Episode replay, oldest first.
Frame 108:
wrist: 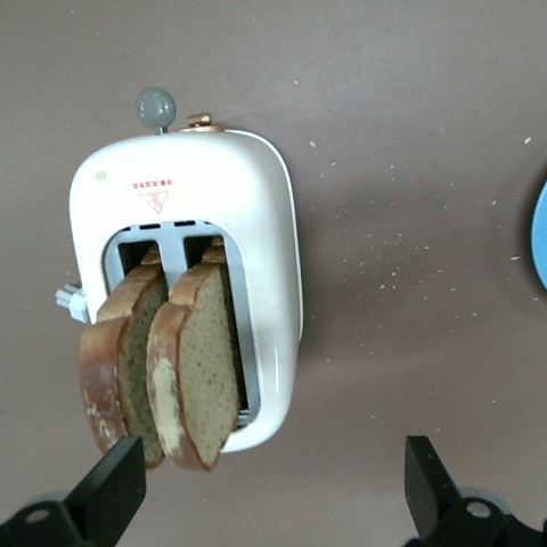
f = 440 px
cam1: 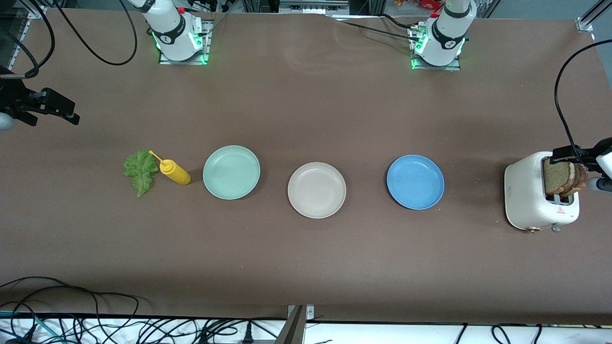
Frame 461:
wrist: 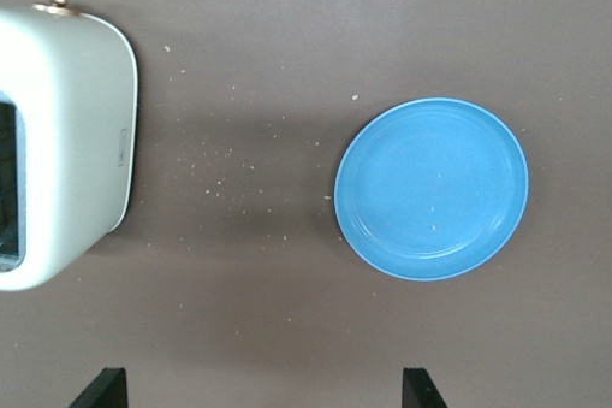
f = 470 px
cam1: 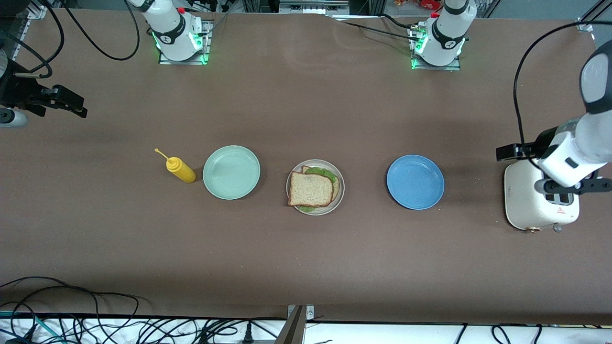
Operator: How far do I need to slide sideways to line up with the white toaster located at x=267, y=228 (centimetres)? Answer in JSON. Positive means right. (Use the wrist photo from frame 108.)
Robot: {"right_cm": -1.3}
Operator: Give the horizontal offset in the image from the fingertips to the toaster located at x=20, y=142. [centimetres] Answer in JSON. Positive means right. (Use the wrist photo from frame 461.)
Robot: {"right_cm": -19.2}
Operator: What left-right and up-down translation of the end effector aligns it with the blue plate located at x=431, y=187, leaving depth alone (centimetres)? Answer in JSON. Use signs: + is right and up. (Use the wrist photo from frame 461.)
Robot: {"right_cm": 15.5, "up_cm": 4.8}
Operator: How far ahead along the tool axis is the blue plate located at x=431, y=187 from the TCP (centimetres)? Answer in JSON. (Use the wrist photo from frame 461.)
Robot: {"answer_cm": 33.9}
